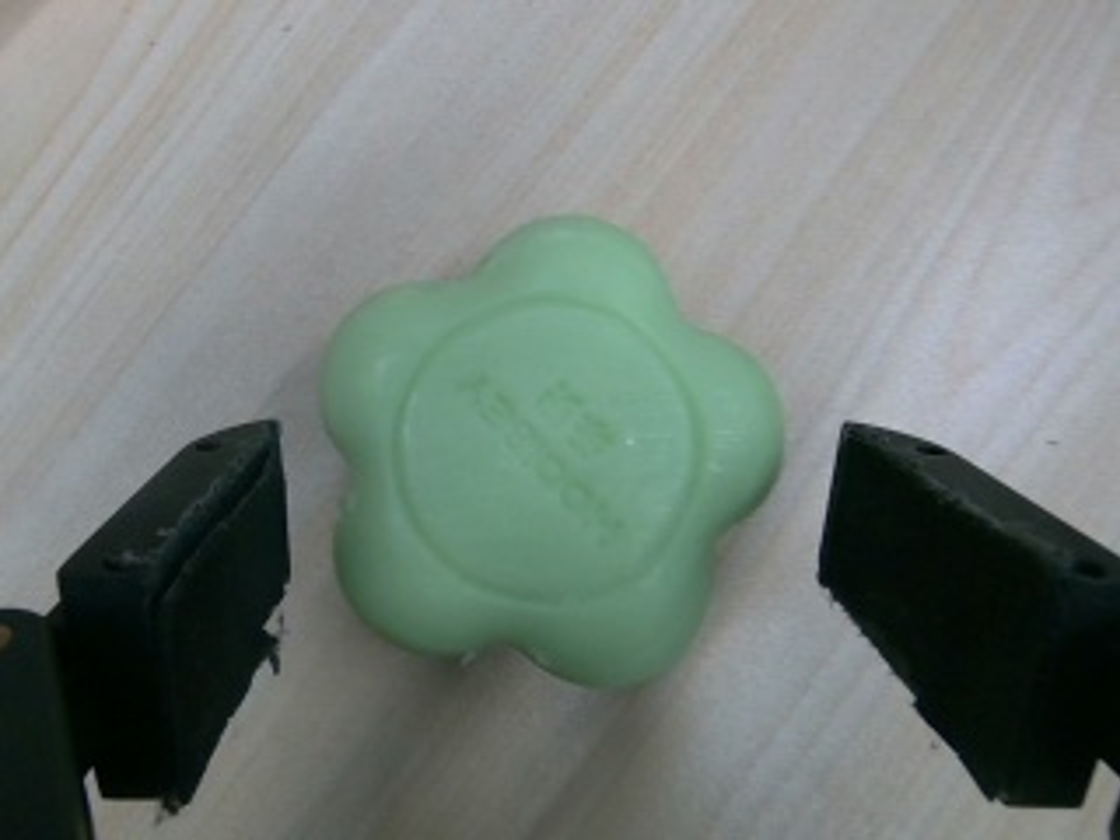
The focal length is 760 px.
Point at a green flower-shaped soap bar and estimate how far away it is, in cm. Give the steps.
Position in the image: (554, 425)
Opposite edges: (326, 400), (769, 486)
Size in pixels = sqrt((769 - 326)**2 + (486 - 400)**2) = 451 px
Actual size ~ 6.0 cm
Depth = focal length * actual size / size in pixels = 760 * 6.0 / 451 = 10.1 cm
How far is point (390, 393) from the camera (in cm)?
9.8
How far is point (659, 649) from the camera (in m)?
0.10
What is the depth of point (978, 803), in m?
0.13
